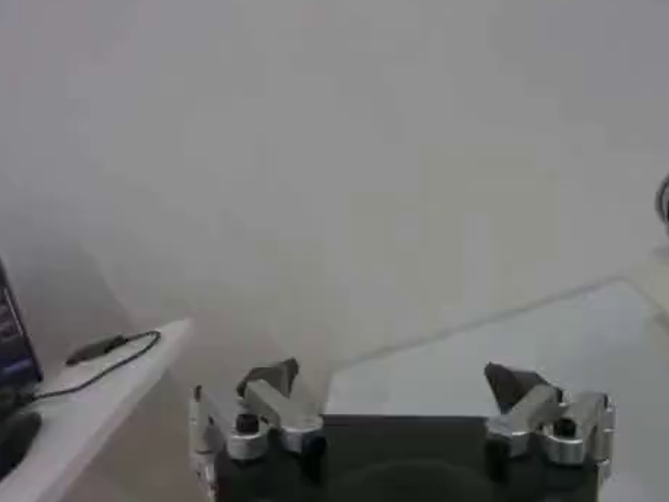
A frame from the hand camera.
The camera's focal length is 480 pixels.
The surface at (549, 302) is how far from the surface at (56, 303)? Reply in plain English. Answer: The Euclidean distance from the surface at (56, 303) to the surface at (549, 302) measures 0.840 m.
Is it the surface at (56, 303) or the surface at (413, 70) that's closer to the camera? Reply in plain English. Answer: The nearer to the camera, of the surface at (56, 303) and the surface at (413, 70), is the surface at (413, 70).
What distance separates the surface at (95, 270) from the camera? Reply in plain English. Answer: The surface at (95, 270) lies at roughly 0.852 m from the camera.
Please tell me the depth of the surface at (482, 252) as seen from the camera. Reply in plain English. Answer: The range from the camera to the surface at (482, 252) is 0.711 m.
